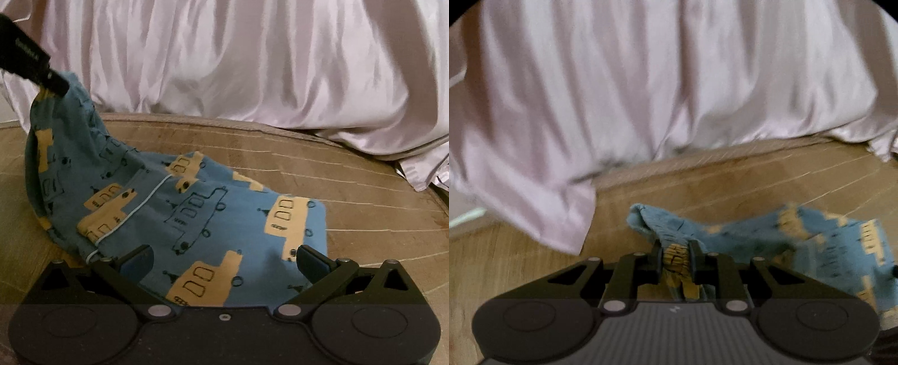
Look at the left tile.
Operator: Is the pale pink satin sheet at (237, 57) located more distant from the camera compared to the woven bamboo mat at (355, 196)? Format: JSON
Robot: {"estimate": true}
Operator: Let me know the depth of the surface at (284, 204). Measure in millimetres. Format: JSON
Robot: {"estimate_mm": 232}
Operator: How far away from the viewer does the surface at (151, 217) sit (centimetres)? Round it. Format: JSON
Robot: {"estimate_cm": 20}
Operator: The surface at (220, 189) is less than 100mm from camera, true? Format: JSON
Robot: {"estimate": false}
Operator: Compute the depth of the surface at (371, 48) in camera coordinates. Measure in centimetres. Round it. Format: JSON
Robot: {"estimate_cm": 34}
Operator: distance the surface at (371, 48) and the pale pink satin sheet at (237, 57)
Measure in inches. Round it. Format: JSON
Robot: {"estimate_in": 12}
